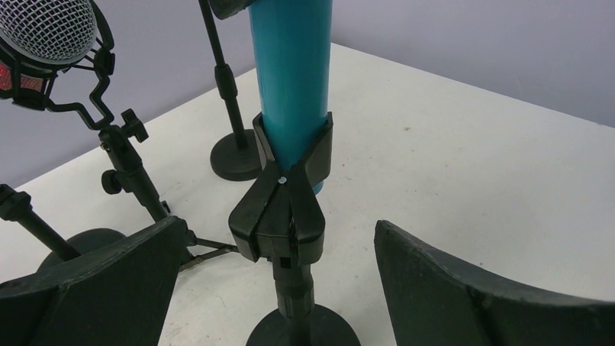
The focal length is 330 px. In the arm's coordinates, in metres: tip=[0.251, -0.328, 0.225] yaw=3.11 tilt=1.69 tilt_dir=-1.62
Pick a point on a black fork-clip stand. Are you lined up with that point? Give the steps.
Black fork-clip stand: pixel (304, 336)
Spot straight below the gripper: (278, 224)
Offset right in the picture ≈ 0.004 m
Offset up in the picture ≈ 0.008 m (measured parallel to the ground, though from here the point appears below the landing spot)
Picture right, in the arm's axes = (cos(yaw), sin(yaw)) = (cos(3.11), sin(3.11)) = (-1.000, 0.032)
Picture up, in the arm's axes = (-sin(yaw), cos(yaw)) = (-0.032, -1.000)
Move = offset right × picture right + offset up × picture up = 0.004 × (-1.000, 0.032) + 0.008 × (-0.032, -1.000) = (-0.004, -0.008) m
Goal = tip + move = (0.251, -0.328) + (-0.004, -0.008) = (0.247, -0.336) m
Length of the move = √((-0.004)² + (-0.008)²) = 0.009 m
Lined up (within 0.02 m)? 0.009 < 0.02, so yes
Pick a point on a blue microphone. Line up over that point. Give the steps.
Blue microphone: pixel (290, 22)
Spot straight below the gripper: (278, 224)
Offset right in the picture ≈ 0.013 m
Offset up in the picture ≈ 0.030 m
Picture right, in the arm's axes = (cos(yaw), sin(yaw)) = (cos(3.11), sin(3.11)) = (-1.000, 0.032)
Picture up, in the arm's axes = (-sin(yaw), cos(yaw)) = (-0.032, -1.000)
Move = offset right × picture right + offset up × picture up = 0.013 × (-1.000, 0.032) + 0.030 × (-0.032, -1.000) = (-0.014, -0.030) m
Goal = tip + move = (0.251, -0.328) + (-0.014, -0.030) = (0.237, -0.358) m
Length of the move = √((-0.014)² + (-0.030)²) = 0.033 m
Lined up before moving (within 0.02 m)? 0.033 ≥ 0.02, so no
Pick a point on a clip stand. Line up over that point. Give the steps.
Clip stand: pixel (233, 153)
Spot straight below the gripper: (278, 224)
Offset right in the picture ≈ -0.100 m
Offset up in the picture ≈ 0.305 m
Picture right, in the arm's axes = (cos(yaw), sin(yaw)) = (cos(3.11), sin(3.11)) = (-1.000, 0.032)
Picture up, in the arm's axes = (-sin(yaw), cos(yaw)) = (-0.032, -1.000)
Move = offset right × picture right + offset up × picture up = -0.100 × (-1.000, 0.032) + 0.305 × (-0.032, -1.000) = (0.090, -0.308) m
Goal = tip + move = (0.251, -0.328) + (0.090, -0.308) = (0.341, -0.636) m
Length of the move = √(0.090² + (-0.308)²) = 0.321 m
Lined up before moving (within 0.02 m)? 0.321 ≥ 0.02, so no
